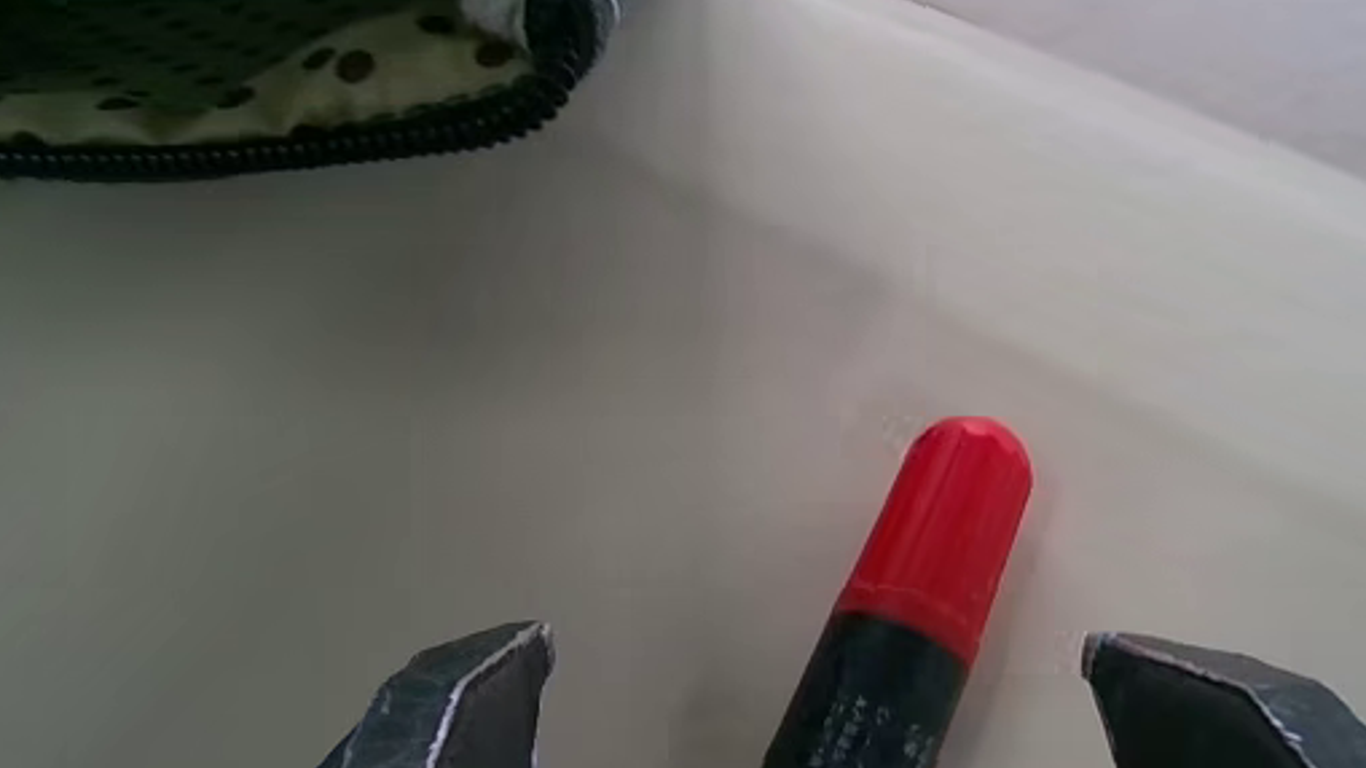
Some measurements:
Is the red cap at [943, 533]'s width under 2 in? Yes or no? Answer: Yes.
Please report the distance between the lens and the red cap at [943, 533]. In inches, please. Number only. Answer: 5.2
